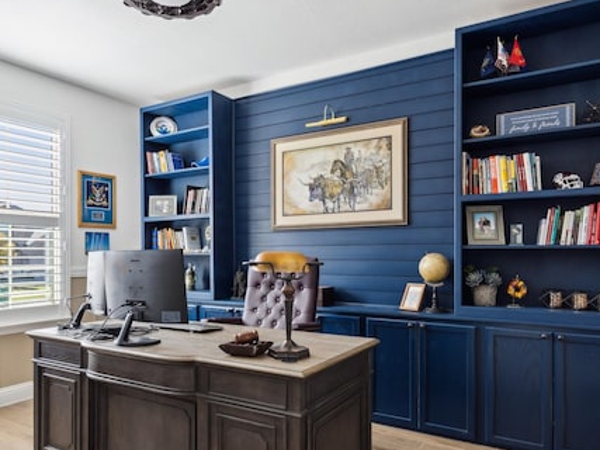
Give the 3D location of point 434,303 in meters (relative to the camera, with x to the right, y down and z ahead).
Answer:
(0.91, 0.54, 3.23)

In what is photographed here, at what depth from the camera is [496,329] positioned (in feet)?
9.74

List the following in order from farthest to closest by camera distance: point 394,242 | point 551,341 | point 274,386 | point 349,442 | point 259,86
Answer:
point 259,86
point 394,242
point 551,341
point 349,442
point 274,386

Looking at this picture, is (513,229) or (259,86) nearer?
(513,229)

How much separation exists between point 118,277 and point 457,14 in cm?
278

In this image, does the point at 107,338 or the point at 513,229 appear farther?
the point at 513,229

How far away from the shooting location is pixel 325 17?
3.28 m

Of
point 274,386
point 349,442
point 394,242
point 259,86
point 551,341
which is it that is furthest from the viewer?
point 259,86

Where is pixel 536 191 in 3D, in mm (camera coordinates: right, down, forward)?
(1432, -196, 2974)

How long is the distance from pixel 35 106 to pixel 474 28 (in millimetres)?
3543

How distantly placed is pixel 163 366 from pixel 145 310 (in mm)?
399

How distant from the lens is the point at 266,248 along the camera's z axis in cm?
423

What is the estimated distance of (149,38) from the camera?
3481 mm

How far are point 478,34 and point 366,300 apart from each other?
204 cm

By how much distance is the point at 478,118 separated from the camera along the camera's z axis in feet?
11.2

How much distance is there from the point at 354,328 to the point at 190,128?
8.49 feet

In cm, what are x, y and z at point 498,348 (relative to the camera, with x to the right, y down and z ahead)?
(122, 77, 296)

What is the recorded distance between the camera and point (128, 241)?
15.9 feet

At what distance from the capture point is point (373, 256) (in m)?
3.75

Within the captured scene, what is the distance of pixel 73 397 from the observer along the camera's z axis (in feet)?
7.38

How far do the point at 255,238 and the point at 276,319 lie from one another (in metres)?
1.30

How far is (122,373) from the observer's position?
207cm

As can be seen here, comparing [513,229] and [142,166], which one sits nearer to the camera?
[513,229]
